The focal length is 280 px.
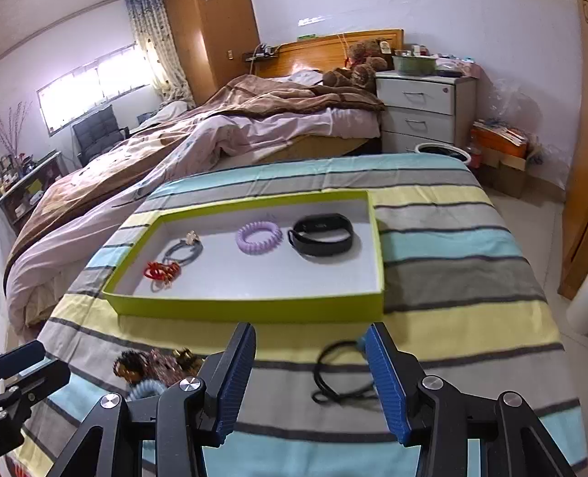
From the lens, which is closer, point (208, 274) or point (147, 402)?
point (147, 402)

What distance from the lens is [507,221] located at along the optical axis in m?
0.994

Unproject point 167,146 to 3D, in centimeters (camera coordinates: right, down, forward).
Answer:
(-50.6, -37.2, 100.4)

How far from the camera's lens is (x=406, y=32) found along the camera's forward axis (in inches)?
49.09

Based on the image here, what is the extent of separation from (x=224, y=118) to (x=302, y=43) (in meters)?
1.430

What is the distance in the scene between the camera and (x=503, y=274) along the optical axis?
0.204m

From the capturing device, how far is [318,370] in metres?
0.180

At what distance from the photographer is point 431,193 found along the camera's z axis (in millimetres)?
330

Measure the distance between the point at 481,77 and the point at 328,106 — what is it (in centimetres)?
87.8

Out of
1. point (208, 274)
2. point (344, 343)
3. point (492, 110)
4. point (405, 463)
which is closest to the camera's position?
point (405, 463)

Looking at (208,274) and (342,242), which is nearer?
(342,242)

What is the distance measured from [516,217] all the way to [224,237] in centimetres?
129.8

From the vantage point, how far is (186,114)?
1.984 metres

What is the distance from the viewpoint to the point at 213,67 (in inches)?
80.92

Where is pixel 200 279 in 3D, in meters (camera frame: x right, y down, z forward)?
(-0.098, 0.041, 0.281)

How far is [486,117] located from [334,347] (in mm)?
1561

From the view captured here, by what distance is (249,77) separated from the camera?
2.060 metres
